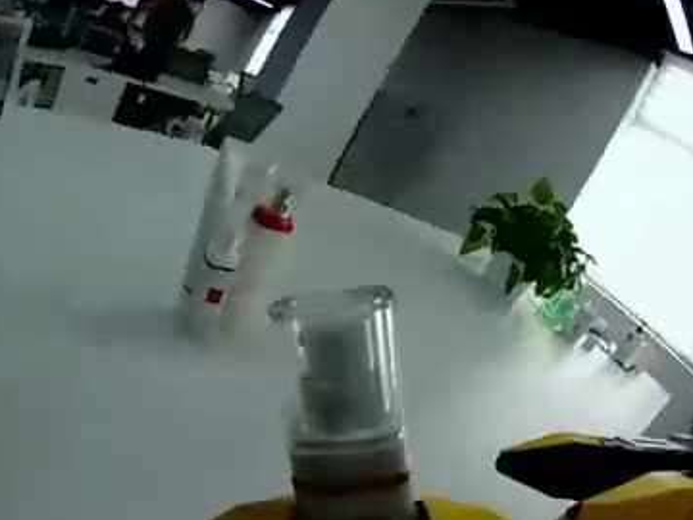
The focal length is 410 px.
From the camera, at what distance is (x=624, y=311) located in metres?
1.881

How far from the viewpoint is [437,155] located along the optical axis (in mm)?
3160

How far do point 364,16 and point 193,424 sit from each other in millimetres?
3026

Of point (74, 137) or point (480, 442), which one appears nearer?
point (480, 442)

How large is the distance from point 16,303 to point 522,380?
742 millimetres

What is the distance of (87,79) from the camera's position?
1.741m

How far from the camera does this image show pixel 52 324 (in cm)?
28.7

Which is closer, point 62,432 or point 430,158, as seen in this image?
point 62,432

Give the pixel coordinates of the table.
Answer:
[70,259]

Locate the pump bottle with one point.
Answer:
[349,490]

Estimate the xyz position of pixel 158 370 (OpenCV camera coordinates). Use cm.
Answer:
(-16.1, 8.9, 31.1)

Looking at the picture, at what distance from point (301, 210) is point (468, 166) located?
2343 mm

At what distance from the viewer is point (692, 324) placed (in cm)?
159.7

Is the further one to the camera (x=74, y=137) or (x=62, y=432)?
(x=74, y=137)

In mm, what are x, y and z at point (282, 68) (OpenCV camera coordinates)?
(-478, -1419, 2739)

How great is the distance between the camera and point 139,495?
0.202 m

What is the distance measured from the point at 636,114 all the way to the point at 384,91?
92.94 inches

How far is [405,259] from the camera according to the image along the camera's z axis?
0.970 m

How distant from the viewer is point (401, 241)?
3.624 ft
